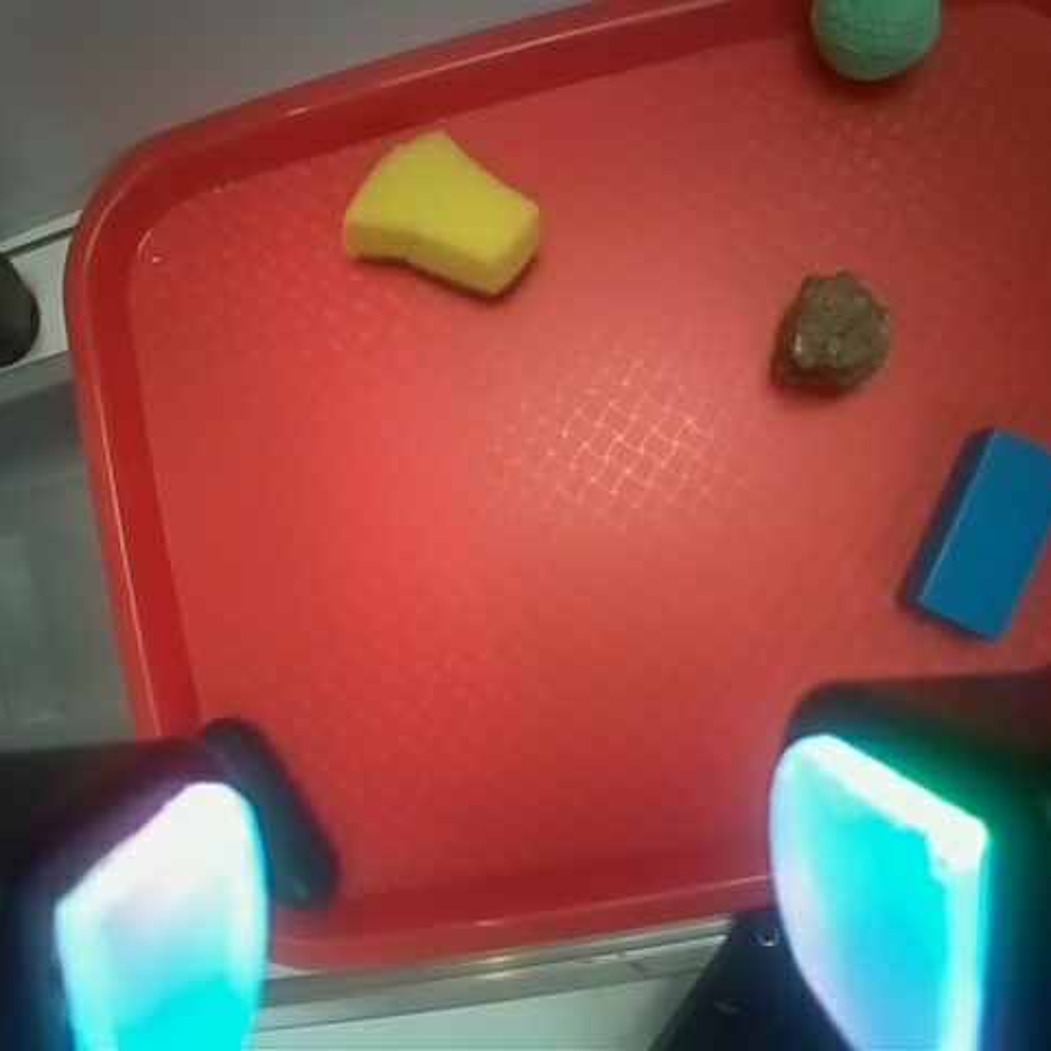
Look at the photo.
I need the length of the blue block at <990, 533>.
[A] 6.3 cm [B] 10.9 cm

A

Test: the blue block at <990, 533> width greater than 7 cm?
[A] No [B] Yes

A

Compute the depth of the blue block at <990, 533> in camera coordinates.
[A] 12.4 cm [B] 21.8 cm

B

